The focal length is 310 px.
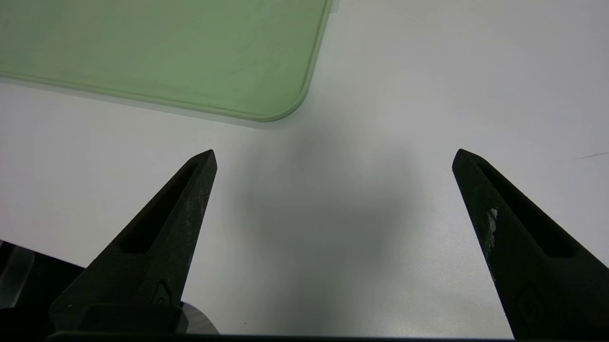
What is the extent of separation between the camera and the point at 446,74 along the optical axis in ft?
0.747

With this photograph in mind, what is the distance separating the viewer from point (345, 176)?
22.3cm

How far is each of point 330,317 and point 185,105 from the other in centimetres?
20.1

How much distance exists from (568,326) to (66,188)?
0.330 metres

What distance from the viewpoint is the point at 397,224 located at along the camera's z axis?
0.686ft

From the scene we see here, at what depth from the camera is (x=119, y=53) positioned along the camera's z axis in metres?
0.285

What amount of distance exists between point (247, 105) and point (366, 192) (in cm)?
11.6

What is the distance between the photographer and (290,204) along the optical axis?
22.5 centimetres

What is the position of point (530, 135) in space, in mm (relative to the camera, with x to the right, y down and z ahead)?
(151, -26, 208)

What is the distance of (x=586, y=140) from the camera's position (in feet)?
0.658

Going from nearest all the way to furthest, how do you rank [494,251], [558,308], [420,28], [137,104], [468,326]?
1. [558,308]
2. [494,251]
3. [468,326]
4. [420,28]
5. [137,104]

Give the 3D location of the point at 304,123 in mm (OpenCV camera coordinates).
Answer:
(-2, -38, 238)

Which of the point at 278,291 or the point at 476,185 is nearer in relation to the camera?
the point at 476,185

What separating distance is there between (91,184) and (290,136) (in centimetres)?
17.6

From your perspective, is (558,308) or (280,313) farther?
(280,313)

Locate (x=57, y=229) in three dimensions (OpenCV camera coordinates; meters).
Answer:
(-0.208, 0.047, 0.256)

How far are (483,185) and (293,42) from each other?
0.206 metres

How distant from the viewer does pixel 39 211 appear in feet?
0.863

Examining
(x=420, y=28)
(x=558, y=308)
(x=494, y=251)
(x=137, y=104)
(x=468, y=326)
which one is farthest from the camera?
(x=137, y=104)

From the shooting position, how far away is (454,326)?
189 millimetres

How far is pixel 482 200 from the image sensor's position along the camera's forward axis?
0.311 ft

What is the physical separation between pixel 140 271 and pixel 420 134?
201mm

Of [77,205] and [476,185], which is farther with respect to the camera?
[77,205]
